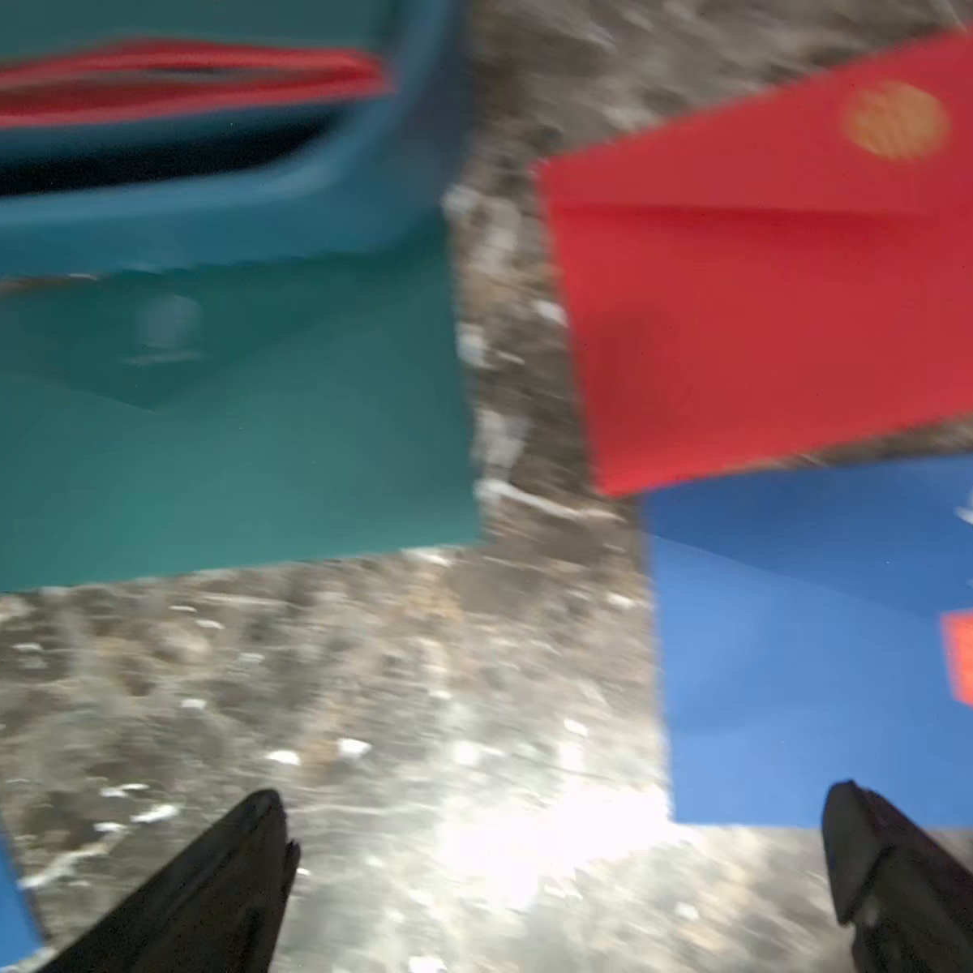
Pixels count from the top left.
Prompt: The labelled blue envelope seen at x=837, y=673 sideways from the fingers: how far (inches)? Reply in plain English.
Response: The side-to-side move that centers the gripper on the labelled blue envelope seen at x=837, y=673 is 3.6 in to the right.

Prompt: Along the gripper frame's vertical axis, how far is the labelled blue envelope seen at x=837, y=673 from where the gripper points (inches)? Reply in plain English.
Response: The up/down move of the end effector in its own frame that lines it up with the labelled blue envelope seen at x=837, y=673 is 1.6 in down.

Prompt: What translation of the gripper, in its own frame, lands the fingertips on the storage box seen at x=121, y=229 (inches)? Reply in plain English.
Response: The fingertips will meet the storage box seen at x=121, y=229 after a gripper-frame move of 4.8 in to the left, 3.3 in up and 4.1 in forward.

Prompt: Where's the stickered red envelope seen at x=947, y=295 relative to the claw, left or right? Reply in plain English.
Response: With the gripper as reference, the stickered red envelope seen at x=947, y=295 sits to the right.

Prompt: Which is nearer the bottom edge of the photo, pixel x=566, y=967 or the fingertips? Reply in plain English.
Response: Pixel x=566, y=967 is nearer the bottom of the photo than the fingertips.

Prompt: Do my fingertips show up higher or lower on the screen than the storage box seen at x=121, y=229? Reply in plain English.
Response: In the photo, the fingertips appear lower than the storage box seen at x=121, y=229.

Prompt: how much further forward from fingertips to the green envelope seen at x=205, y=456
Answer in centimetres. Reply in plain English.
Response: The fingertips would come level with the green envelope seen at x=205, y=456 after a forward move of 13.0 cm.

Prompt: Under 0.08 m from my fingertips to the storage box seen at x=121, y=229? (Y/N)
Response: N

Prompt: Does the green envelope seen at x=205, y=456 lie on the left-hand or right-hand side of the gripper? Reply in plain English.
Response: To center on the green envelope seen at x=205, y=456, the arm must translate left.

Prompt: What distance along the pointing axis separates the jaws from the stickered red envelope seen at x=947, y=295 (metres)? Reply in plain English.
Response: Depth-wise, along the approach, the stickered red envelope seen at x=947, y=295 lies in front of the fingers by 0.123 m.

